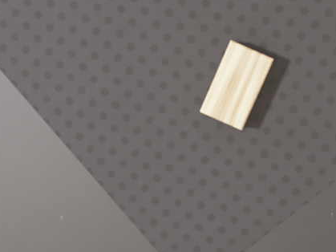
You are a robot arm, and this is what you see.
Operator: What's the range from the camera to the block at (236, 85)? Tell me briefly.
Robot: Roughly 0.343 m.
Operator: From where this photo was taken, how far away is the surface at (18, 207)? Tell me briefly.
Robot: Looks like 0.401 m.
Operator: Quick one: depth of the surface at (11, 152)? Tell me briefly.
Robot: Estimated at 0.396 m.
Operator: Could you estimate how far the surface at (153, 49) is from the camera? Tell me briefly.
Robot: The camera is 0.371 m from the surface at (153, 49).
